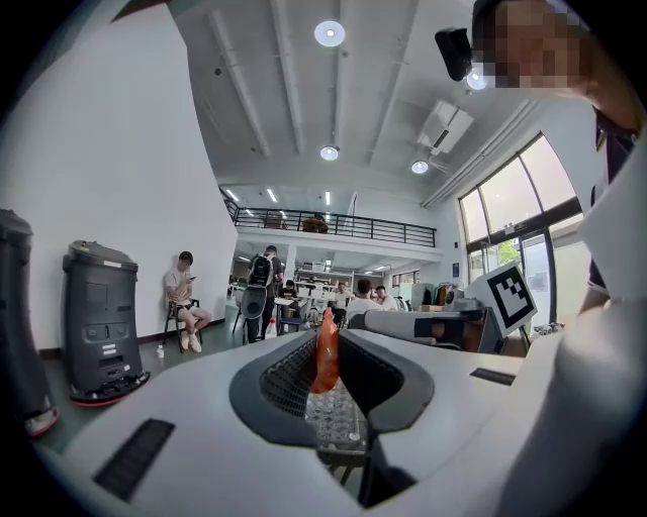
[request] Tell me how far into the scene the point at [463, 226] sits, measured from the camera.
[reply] Roughly 394 cm.
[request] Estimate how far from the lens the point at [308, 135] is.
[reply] Roughly 460 cm.
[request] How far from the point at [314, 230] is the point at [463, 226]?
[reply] Roughly 513 cm.
